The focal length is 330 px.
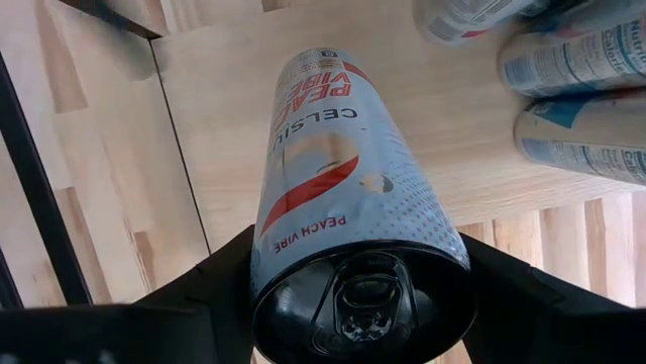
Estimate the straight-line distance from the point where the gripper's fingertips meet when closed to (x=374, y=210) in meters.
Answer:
0.042

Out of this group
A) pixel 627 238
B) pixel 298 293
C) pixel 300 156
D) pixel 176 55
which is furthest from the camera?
pixel 627 238

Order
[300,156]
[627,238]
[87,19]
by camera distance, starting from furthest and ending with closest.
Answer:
[627,238] → [87,19] → [300,156]

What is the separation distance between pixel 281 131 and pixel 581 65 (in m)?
0.165

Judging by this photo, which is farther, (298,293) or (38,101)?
(38,101)

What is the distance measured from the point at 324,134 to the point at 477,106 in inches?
8.05

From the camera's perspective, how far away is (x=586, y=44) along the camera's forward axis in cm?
16.1

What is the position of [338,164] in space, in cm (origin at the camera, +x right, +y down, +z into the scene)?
(0.2, -0.4, 8.3)

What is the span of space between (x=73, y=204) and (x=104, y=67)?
138 mm

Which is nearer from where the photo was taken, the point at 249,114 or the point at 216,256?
the point at 216,256

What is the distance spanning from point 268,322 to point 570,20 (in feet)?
0.687

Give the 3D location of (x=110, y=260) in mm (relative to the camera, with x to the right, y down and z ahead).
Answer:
(-224, 80, 331)

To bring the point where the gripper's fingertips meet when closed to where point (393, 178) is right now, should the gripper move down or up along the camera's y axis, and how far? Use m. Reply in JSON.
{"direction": "up", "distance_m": 0.019}

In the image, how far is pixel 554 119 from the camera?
21.1cm

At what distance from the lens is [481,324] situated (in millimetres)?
79

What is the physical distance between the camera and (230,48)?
0.824 ft

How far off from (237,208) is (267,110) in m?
0.085

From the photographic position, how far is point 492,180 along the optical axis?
267 millimetres

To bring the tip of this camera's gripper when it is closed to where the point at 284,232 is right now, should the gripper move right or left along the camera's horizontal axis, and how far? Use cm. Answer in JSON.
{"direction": "left", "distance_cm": 2.1}

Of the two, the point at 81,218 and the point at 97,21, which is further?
the point at 81,218

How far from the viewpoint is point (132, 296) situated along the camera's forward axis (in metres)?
0.338

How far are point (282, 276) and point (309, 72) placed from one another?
0.105m

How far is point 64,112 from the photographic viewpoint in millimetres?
305

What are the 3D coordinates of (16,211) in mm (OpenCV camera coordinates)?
(-312, 30, 323)

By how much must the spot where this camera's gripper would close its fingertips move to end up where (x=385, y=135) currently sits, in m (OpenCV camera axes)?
(0.006, -0.032, -0.010)

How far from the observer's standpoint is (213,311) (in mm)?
61

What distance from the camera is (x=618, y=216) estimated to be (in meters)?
0.316
